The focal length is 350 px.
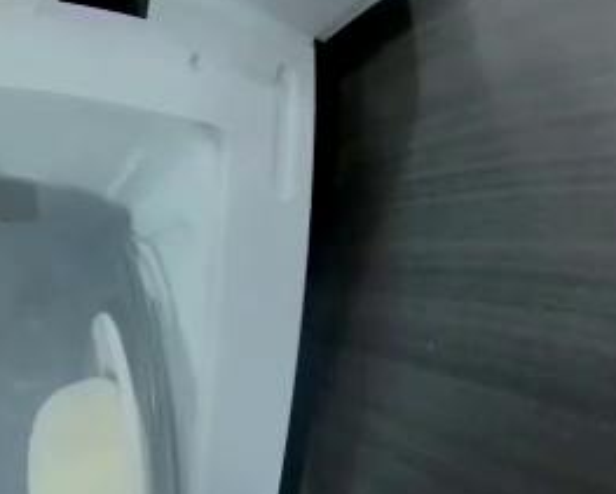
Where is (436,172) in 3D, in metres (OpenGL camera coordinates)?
(0.034, 0.020, -0.100)

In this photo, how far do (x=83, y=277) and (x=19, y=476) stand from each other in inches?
7.61

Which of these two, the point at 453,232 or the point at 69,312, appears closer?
the point at 453,232

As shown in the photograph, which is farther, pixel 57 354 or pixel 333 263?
pixel 57 354

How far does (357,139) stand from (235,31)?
0.050 meters

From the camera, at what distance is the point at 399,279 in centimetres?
10.2

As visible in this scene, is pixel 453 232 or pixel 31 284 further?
pixel 31 284

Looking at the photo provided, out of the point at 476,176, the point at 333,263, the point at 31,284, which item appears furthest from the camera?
the point at 31,284

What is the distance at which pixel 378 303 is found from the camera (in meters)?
0.106

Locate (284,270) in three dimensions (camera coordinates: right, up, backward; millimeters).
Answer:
(-7, -7, -105)

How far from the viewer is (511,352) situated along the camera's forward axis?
76mm

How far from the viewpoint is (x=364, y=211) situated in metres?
0.118

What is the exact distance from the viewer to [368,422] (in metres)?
0.097

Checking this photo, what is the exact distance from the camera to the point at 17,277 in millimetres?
209

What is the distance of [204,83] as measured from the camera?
3.78 inches

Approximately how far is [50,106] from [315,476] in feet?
0.462

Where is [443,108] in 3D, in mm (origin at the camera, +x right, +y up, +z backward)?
(37, 38, -101)

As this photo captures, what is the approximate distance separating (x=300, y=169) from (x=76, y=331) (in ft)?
0.744

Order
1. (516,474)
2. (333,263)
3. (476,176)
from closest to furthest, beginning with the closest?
1. (516,474)
2. (476,176)
3. (333,263)

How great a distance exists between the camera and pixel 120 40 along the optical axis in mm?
83

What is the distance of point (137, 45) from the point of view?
0.281ft

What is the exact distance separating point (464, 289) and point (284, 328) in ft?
0.162

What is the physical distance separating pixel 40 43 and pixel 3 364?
0.835 feet
